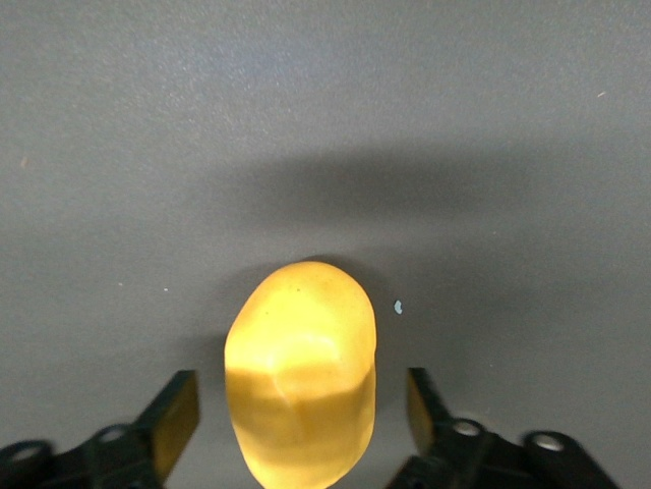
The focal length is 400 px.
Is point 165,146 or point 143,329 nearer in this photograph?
point 165,146

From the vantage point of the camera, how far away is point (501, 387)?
195 millimetres

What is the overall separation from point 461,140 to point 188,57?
0.368 feet

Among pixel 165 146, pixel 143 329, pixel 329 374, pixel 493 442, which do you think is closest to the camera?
pixel 493 442

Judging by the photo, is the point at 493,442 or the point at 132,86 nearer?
the point at 493,442

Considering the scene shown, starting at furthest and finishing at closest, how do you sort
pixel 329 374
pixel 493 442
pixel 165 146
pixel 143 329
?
pixel 143 329 > pixel 165 146 > pixel 329 374 > pixel 493 442

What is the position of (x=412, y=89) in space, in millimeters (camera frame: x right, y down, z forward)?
(33, -63, 155)

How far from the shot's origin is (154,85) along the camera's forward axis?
0.499 feet

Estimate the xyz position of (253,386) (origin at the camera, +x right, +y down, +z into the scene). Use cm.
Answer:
(-2.6, 4.8, 13.8)

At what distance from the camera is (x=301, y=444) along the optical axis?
13.9 cm

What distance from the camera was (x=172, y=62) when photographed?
0.150m

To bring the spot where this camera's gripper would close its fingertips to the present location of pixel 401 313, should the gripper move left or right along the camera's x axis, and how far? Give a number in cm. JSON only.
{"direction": "right", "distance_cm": 4.4}

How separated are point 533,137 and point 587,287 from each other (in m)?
0.076

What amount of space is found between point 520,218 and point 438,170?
43 mm

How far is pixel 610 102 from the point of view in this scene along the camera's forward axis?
159 mm

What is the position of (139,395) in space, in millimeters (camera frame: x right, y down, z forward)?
(-92, 71, 190)

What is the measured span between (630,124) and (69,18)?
0.733ft

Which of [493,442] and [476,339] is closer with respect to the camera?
[493,442]

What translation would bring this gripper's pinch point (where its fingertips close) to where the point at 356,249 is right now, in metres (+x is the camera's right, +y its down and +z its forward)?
(0.023, -0.062, 0.009)

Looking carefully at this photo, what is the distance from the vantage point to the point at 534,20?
14.9cm

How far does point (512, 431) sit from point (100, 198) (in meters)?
0.226

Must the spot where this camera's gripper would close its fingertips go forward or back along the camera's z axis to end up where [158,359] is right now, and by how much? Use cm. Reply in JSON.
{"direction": "forward", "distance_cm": 2.1}

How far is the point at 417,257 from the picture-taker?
175 millimetres

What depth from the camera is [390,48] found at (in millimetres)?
151

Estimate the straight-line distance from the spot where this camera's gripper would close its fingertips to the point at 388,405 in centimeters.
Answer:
5.4

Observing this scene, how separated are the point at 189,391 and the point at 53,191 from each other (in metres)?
0.101

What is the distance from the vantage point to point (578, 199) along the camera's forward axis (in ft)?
0.556
